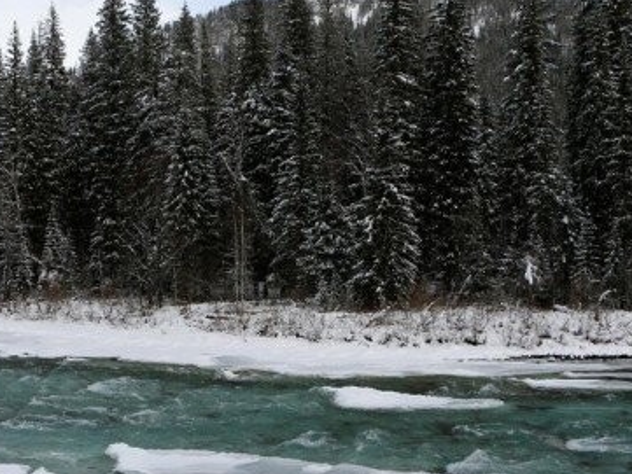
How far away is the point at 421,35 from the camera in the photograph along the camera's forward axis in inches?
1472

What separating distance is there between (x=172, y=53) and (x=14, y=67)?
11520mm

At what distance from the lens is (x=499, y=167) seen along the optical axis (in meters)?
38.0

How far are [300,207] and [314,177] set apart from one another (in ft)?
4.99

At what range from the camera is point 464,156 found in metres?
33.4

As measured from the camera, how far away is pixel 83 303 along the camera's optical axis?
1304 inches

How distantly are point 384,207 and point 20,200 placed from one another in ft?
67.6

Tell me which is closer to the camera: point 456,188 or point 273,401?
point 273,401

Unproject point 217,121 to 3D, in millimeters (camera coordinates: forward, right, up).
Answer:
(42941, -5414, 6347)

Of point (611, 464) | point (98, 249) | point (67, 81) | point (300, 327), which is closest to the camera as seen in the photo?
point (611, 464)

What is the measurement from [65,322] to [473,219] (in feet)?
57.3

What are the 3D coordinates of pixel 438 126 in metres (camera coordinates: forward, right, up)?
(33.84, 5.31, 4.76)

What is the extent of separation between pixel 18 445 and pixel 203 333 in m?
14.8

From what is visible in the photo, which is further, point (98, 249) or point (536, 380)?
point (98, 249)

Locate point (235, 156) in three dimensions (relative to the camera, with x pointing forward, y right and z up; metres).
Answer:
(37.11, -3.85, 3.83)

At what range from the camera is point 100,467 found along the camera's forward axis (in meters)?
9.87

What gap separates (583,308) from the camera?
29978 mm

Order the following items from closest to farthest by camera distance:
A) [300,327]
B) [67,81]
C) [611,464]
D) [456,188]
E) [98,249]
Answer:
[611,464] → [300,327] → [456,188] → [98,249] → [67,81]

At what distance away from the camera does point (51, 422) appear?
42.8ft

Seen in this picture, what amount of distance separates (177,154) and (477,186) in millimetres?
13514

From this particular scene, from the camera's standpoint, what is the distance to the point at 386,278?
2930 cm

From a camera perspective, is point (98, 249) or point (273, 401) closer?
point (273, 401)

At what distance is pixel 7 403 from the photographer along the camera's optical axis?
14.9m
